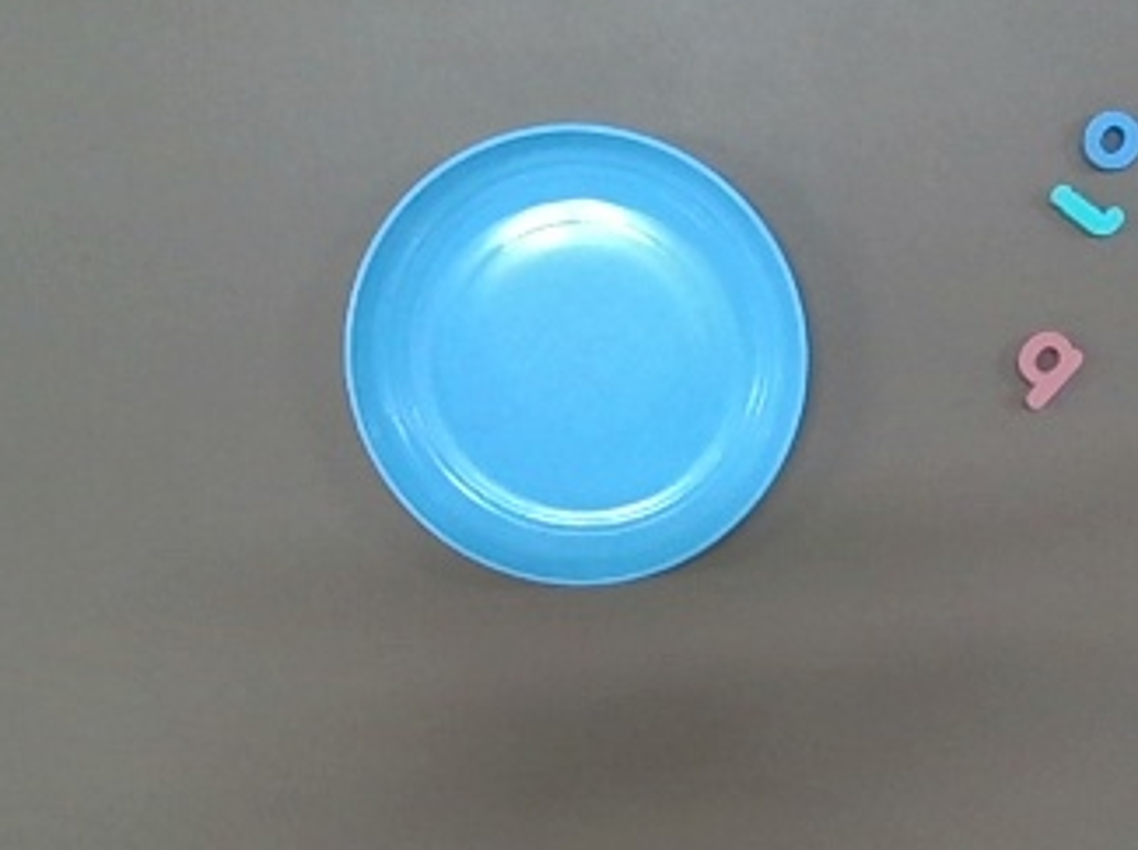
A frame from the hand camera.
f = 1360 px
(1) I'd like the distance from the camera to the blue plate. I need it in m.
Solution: Around 0.598 m
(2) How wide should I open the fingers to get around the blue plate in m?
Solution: Around 0.197 m
